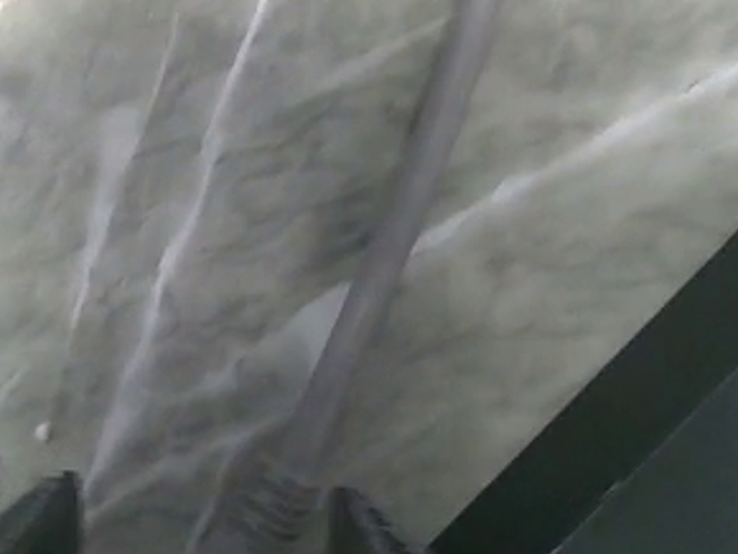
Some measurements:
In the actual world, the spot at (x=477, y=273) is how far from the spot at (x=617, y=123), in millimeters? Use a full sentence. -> A straight line from the spot at (x=477, y=273) to the spot at (x=617, y=123) would be 32 millimetres long.
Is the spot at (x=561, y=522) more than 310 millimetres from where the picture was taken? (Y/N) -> N
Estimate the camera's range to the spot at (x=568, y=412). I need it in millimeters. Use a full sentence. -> From the viewpoint of this photo, the spot at (x=568, y=412) is 175 millimetres away.
